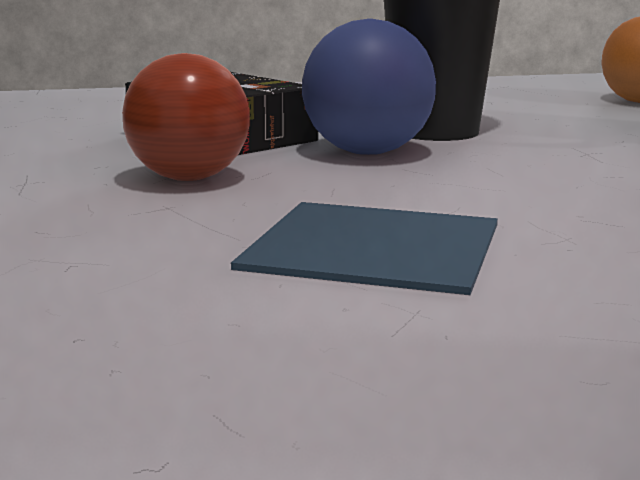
Point <146, 155> appears at a camera distance of 41 cm.
The camera sees the ball @ <368, 86> at a depth of 44 cm.
From the camera, point <289, 55> is more distant than the tile @ <374, 247> by 278 cm.
A string stretched from the ball @ <368, 86> to the tile @ <374, 247> would measure 14 cm.
Given point <478, 58> and point <125, 124>, the farther one from the lens is point <478, 58>.
